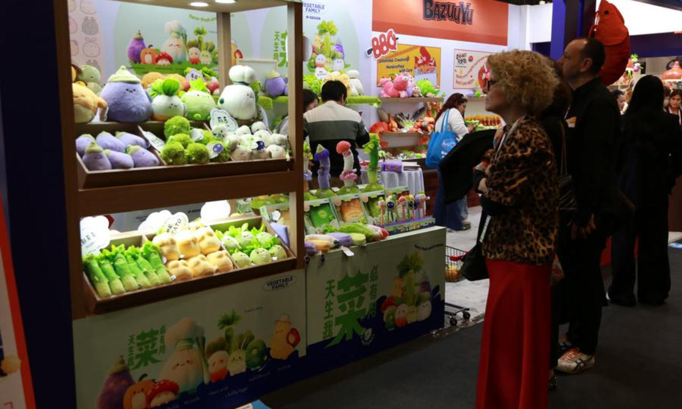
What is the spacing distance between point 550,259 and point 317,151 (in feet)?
5.62

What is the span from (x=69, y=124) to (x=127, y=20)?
349 centimetres

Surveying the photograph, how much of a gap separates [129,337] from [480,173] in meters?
1.75

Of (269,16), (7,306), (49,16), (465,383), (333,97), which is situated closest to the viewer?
(7,306)

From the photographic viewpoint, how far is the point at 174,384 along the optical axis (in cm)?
302

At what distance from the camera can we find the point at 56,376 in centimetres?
257

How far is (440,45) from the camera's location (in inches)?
384

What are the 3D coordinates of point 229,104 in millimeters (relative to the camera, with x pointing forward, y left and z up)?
(3523, 612, 549)

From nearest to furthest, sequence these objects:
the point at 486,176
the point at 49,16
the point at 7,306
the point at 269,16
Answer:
the point at 7,306, the point at 49,16, the point at 486,176, the point at 269,16

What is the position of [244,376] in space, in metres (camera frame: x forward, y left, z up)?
(3.30, 0.50, -0.89)

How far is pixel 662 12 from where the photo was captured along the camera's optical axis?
10.6 m

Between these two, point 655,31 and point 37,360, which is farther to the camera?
point 655,31

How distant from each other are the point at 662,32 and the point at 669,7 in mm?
4381

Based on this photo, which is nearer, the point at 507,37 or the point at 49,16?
the point at 49,16

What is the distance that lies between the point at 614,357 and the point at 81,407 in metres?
3.10

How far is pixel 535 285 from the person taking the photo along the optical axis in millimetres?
2814

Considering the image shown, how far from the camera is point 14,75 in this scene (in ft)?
7.48

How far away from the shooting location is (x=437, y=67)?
976 centimetres

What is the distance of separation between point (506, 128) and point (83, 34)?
158 inches

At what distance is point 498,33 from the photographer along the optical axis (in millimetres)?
11094

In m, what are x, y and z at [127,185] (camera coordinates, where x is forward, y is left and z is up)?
(2.80, 0.94, 0.08)

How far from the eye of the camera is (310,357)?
3.61 m

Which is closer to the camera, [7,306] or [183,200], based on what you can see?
[7,306]
